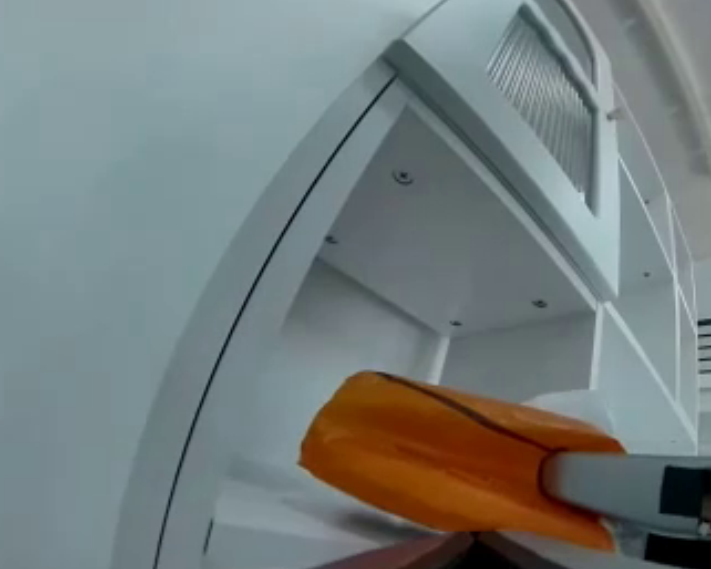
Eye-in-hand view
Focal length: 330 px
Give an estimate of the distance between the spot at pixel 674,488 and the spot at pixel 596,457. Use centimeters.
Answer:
From the spot at pixel 674,488 to the spot at pixel 596,457 it is 3.6 cm.
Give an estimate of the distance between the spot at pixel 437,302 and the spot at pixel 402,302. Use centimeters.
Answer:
From the spot at pixel 437,302 to the spot at pixel 402,302 it is 5.3 cm.
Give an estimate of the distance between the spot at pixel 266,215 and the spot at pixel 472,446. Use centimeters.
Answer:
From the spot at pixel 266,215 to the spot at pixel 472,446 it is 13.7 cm.
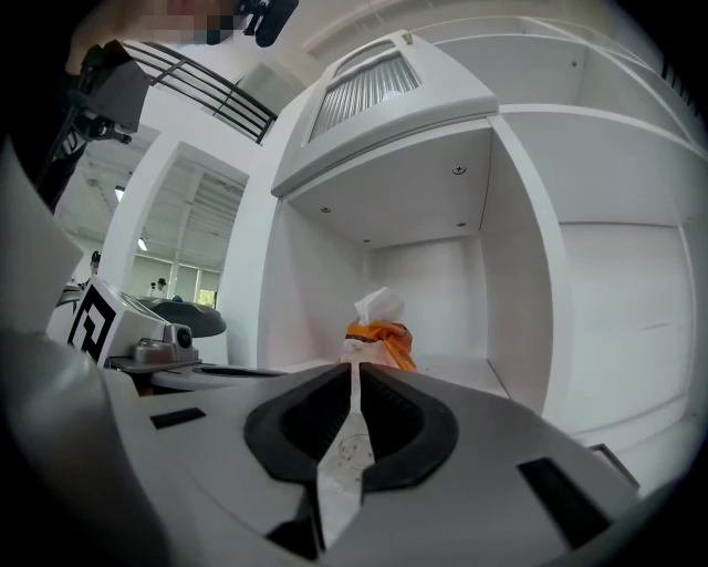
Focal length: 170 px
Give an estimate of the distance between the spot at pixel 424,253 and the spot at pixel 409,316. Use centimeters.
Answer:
From the spot at pixel 424,253 to the spot at pixel 409,316 it is 14.0 cm.
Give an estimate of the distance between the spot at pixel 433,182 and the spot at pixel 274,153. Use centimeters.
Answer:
From the spot at pixel 433,182 to the spot at pixel 274,153 it is 156.8 cm.
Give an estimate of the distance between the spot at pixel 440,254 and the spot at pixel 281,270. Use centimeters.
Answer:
From the spot at pixel 440,254 to the spot at pixel 281,270 it is 30.4 cm.
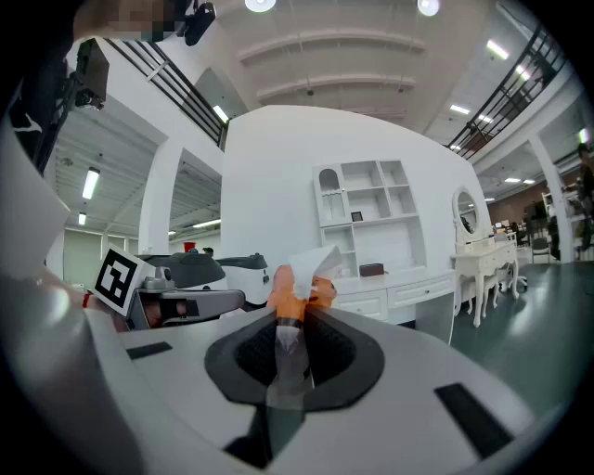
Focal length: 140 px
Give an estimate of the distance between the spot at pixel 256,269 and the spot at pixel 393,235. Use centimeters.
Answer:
From the spot at pixel 256,269 to the spot at pixel 393,235 it is 145.1 cm.
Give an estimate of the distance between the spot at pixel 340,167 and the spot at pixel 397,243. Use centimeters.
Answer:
From the spot at pixel 340,167 to the spot at pixel 397,243 it is 102.1 cm.
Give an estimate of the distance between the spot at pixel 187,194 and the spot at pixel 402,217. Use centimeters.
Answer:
From the spot at pixel 187,194 to the spot at pixel 402,217 it is 372.4 cm.
